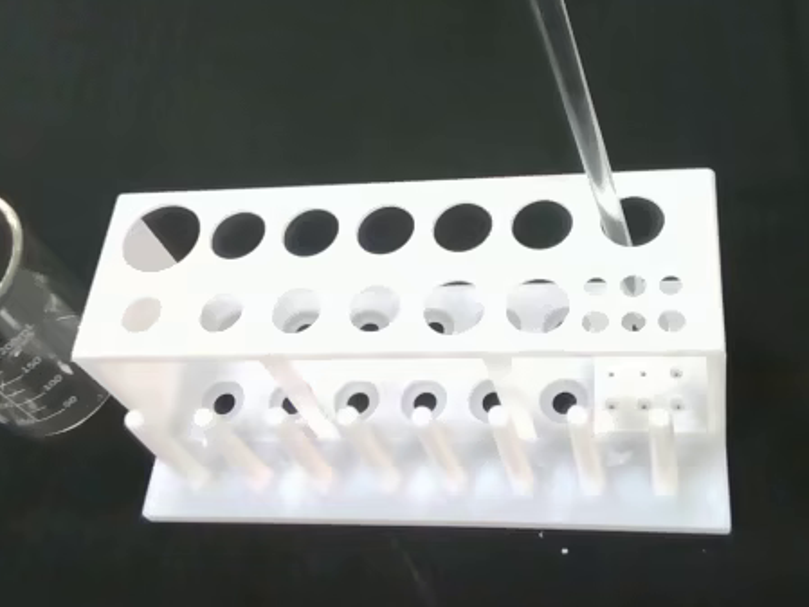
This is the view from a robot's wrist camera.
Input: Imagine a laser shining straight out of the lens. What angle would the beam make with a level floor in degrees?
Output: 58
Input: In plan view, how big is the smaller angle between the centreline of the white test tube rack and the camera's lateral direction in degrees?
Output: 7
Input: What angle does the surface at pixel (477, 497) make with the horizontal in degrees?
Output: 12
